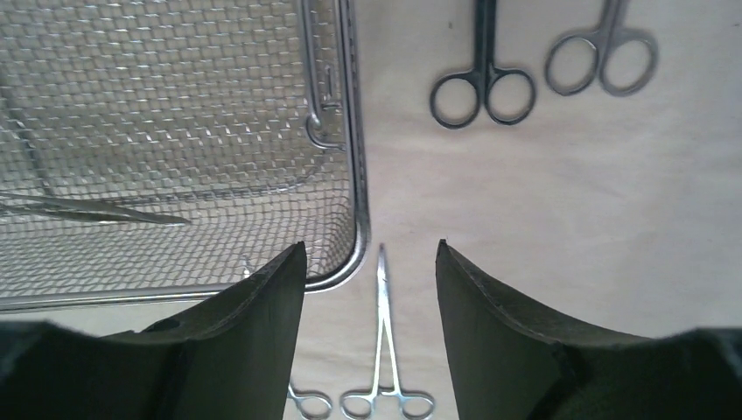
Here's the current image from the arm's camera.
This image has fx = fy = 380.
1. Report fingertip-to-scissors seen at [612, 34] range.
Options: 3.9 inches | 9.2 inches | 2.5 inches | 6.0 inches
6.0 inches
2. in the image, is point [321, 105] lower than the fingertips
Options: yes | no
no
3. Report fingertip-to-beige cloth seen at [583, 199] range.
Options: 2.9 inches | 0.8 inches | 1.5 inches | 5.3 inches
5.3 inches
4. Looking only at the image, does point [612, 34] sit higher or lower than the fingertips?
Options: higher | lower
higher
